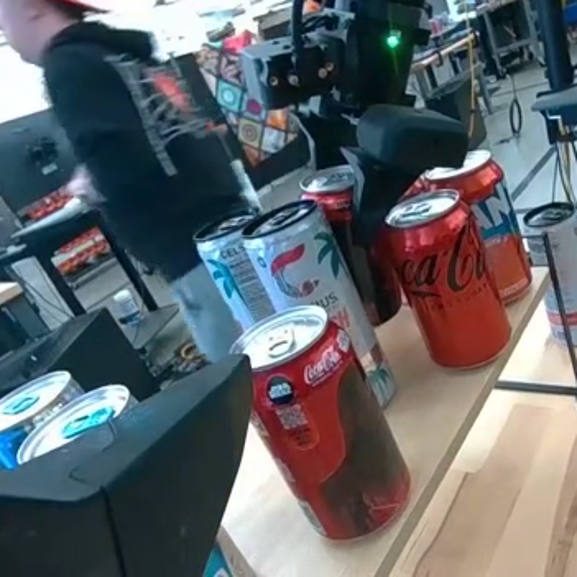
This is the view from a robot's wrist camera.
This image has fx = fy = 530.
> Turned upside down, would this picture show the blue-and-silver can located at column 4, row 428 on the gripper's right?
Yes
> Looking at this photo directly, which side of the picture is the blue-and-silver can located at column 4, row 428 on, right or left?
Left
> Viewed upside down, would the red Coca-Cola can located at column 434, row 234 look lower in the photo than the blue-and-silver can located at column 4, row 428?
Yes
